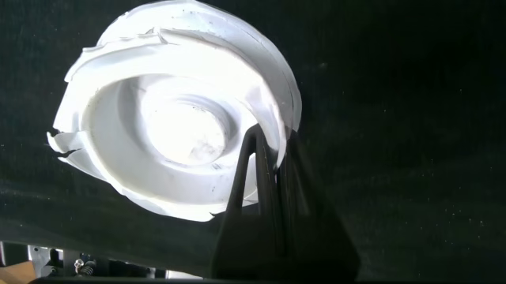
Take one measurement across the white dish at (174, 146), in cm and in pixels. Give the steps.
Physical span: about 9.8 cm
Edges: (83, 50), (279, 164)
Apparent span = sqrt((279 - 83)^2 + (164 - 50)^2) = 227 px
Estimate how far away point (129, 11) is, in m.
0.104
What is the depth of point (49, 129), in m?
0.152
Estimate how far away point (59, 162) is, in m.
0.173
